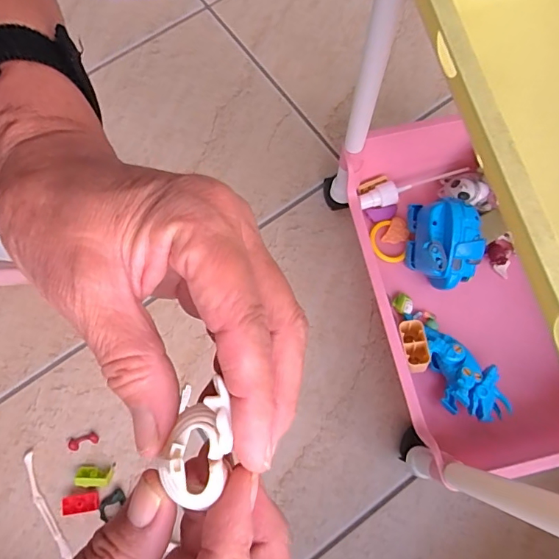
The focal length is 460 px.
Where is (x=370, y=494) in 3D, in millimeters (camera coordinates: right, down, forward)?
(88, 208, 440)

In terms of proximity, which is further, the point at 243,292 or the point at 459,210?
the point at 459,210

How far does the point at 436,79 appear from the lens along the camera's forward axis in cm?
56.1

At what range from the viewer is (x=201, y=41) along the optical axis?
1.951ft

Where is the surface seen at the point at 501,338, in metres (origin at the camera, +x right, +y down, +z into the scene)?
(0.211, 0.056, 0.434)

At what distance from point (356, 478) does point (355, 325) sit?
5.95 inches

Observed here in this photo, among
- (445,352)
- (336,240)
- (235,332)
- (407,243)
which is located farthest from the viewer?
(336,240)

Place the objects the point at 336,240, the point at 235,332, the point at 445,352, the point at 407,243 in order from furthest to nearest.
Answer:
the point at 336,240 > the point at 407,243 > the point at 445,352 > the point at 235,332

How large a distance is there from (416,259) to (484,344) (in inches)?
4.09

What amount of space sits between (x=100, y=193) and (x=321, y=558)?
0.413 m

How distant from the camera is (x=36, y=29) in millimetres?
197

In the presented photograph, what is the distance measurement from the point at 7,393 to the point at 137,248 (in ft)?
1.371

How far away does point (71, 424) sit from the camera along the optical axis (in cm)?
46.3

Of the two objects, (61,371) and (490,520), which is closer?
(490,520)

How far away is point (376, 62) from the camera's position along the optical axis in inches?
12.06

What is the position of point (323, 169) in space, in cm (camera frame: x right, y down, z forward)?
(5.2, -12.8, 53.2)

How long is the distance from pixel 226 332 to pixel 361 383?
35.7cm

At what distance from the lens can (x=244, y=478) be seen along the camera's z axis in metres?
0.146

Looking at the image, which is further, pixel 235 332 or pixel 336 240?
pixel 336 240

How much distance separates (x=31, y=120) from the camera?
0.570 feet

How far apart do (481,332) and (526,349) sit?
4.2 centimetres

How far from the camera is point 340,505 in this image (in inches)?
17.33

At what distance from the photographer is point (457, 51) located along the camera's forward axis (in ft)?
0.581
